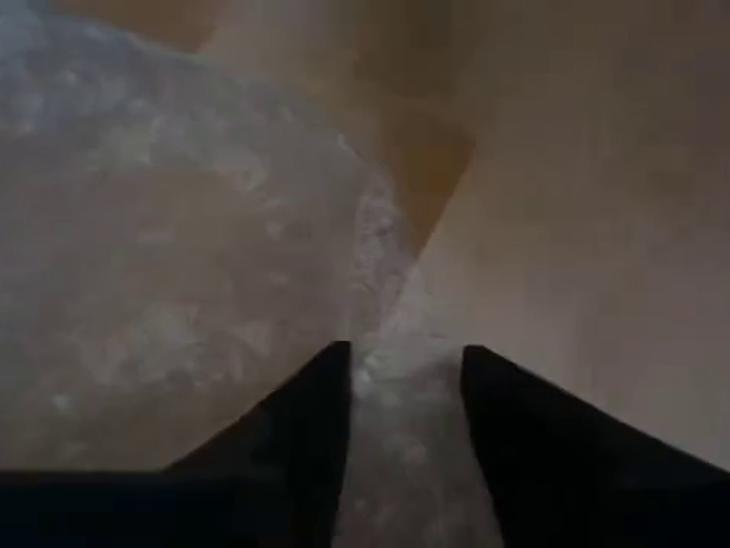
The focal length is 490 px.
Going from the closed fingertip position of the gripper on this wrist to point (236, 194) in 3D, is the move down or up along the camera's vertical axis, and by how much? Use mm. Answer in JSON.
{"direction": "up", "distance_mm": 38}

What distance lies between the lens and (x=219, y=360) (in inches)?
4.00

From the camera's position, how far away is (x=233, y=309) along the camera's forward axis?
104 millimetres

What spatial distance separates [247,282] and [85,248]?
35 mm

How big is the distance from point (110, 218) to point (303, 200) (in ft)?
0.139

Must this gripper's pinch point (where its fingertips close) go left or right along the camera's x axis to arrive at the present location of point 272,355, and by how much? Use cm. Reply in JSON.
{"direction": "left", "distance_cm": 2.8}

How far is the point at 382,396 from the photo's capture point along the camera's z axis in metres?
0.097

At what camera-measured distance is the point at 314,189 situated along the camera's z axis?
0.371 feet

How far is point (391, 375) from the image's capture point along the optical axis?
3.85 inches

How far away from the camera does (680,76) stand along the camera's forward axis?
5.13 inches

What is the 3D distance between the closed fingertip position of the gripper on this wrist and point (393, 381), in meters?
0.012

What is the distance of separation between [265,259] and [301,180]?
0.021 metres

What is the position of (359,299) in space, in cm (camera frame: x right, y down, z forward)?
(-0.1, 0.5, 10.5)

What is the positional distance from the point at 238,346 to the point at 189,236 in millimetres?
26

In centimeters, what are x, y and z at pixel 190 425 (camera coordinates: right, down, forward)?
(-3.5, 3.1, 9.8)

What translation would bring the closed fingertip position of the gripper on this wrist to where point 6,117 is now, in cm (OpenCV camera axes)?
(-9.0, -5.6, 0.1)

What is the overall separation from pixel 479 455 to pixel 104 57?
0.121 meters

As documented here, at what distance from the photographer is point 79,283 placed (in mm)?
103

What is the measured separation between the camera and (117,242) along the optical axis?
105 millimetres

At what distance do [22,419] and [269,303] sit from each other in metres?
0.054

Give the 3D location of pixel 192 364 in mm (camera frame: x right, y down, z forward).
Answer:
(-36, 19, 101)

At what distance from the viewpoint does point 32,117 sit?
110mm
